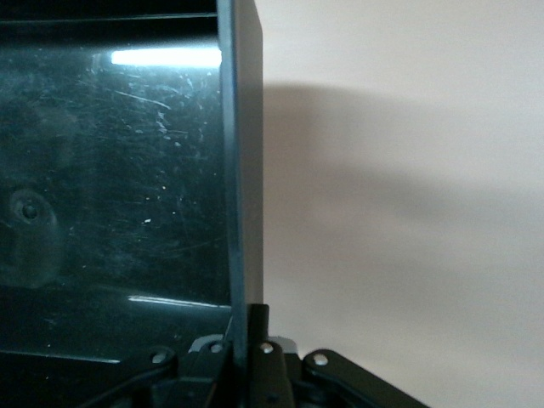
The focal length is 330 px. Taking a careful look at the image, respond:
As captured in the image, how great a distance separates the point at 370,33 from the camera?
0.271 m

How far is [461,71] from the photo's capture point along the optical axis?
267mm

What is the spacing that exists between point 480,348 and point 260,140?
32.5 centimetres

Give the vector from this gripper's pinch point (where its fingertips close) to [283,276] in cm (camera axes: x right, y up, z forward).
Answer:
(2.0, -1.4, 17.6)

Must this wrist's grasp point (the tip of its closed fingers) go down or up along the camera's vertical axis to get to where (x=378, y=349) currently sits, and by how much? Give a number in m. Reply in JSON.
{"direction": "down", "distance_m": 0.092}

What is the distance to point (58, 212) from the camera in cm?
19.8

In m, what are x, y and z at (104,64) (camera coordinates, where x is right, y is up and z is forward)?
(-0.090, 0.075, 0.174)

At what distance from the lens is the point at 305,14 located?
275 millimetres

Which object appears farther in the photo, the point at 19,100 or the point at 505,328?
the point at 505,328

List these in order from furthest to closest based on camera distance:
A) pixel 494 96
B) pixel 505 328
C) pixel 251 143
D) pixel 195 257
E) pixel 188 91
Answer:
1. pixel 505 328
2. pixel 494 96
3. pixel 195 257
4. pixel 188 91
5. pixel 251 143

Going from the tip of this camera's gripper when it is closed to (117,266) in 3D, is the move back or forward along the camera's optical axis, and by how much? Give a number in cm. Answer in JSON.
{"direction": "forward", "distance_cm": 3.8}

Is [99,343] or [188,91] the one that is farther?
[99,343]

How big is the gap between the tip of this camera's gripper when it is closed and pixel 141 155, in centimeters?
11.1

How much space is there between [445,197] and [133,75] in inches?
10.49

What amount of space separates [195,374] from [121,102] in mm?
147

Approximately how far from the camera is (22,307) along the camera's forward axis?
215 millimetres

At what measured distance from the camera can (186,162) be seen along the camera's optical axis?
0.184 metres

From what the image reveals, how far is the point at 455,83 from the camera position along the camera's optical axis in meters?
0.270

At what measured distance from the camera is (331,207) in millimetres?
314

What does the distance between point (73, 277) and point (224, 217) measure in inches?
4.22

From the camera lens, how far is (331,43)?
0.278m

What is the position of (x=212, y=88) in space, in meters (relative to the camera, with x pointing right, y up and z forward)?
(-0.032, 0.062, 0.173)

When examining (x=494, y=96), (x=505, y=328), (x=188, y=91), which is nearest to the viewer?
(x=188, y=91)

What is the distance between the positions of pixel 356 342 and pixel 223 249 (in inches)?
8.89

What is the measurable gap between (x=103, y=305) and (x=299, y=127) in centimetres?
21.0

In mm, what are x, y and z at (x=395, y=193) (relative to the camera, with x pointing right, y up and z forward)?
(111, 11, 301)

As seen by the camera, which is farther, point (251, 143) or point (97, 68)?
point (97, 68)
